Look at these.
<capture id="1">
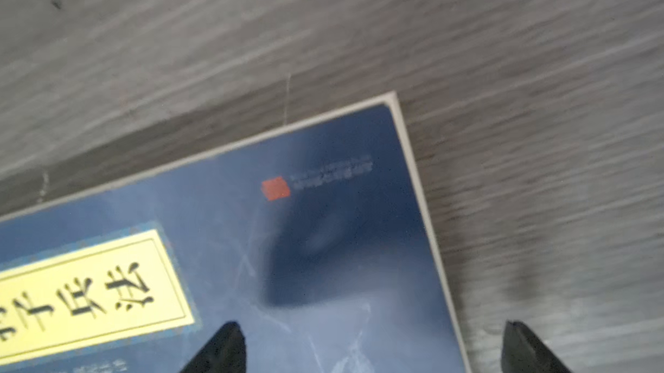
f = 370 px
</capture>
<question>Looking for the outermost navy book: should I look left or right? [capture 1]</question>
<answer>left</answer>
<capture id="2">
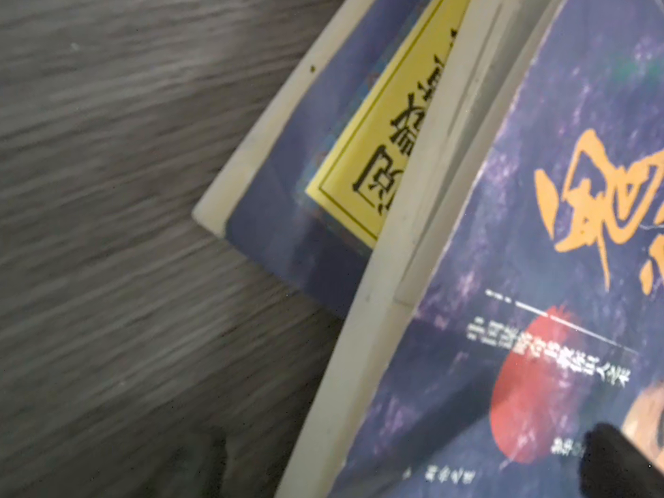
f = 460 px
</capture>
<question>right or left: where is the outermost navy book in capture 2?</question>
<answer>right</answer>
